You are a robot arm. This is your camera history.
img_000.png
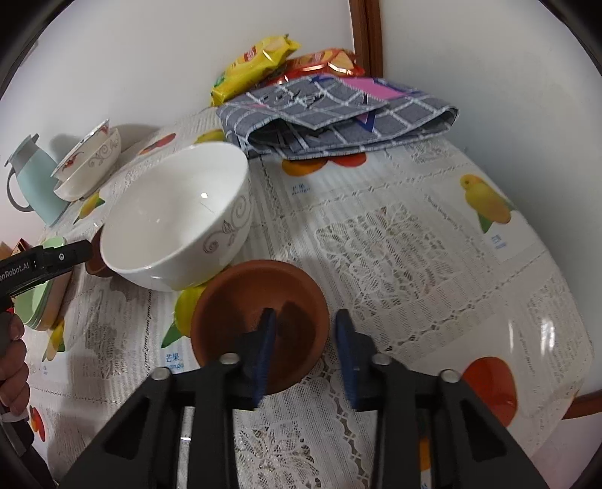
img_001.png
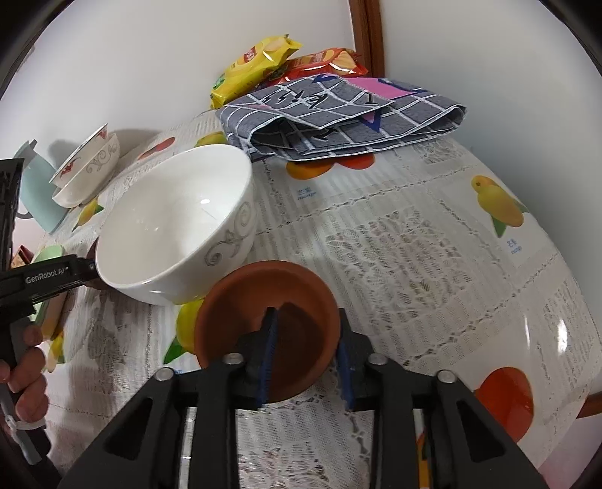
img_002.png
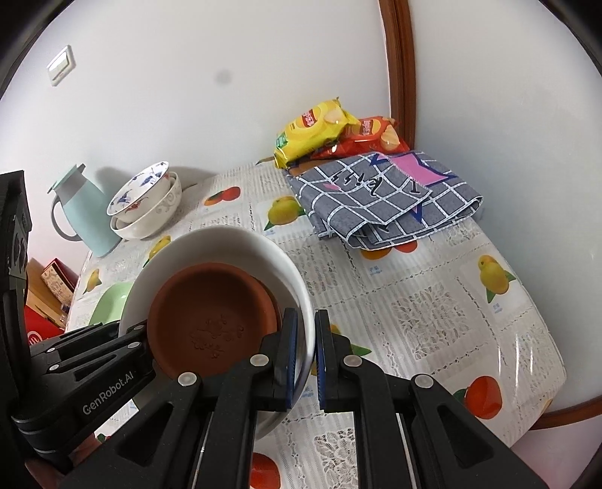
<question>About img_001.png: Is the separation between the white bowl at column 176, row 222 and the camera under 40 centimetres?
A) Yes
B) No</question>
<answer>A) Yes</answer>
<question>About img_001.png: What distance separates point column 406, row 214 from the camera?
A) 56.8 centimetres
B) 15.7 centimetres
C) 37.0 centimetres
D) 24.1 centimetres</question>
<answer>B) 15.7 centimetres</answer>
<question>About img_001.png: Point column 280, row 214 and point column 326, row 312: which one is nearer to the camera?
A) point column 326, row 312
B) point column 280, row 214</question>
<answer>A) point column 326, row 312</answer>
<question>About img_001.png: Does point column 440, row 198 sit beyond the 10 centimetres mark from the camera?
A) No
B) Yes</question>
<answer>B) Yes</answer>
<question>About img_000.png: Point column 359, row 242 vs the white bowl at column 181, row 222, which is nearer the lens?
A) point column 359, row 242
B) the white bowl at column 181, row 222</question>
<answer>A) point column 359, row 242</answer>
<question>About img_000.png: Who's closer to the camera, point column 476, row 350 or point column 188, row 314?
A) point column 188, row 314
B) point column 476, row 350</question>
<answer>B) point column 476, row 350</answer>
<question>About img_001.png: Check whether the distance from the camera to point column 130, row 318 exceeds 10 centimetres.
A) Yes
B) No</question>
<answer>A) Yes</answer>
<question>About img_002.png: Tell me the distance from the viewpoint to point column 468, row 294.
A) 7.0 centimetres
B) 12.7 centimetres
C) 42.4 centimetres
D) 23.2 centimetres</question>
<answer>D) 23.2 centimetres</answer>
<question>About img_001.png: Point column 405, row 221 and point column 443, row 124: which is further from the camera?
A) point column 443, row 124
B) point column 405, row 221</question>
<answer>A) point column 443, row 124</answer>
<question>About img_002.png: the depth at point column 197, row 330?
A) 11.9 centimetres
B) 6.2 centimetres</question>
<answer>A) 11.9 centimetres</answer>
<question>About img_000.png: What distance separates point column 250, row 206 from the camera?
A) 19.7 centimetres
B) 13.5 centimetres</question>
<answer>B) 13.5 centimetres</answer>
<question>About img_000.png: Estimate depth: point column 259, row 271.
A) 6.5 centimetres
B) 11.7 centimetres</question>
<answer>B) 11.7 centimetres</answer>
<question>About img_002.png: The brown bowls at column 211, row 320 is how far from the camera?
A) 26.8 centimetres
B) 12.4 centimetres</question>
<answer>B) 12.4 centimetres</answer>
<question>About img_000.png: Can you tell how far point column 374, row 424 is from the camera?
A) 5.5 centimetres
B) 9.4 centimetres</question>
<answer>B) 9.4 centimetres</answer>
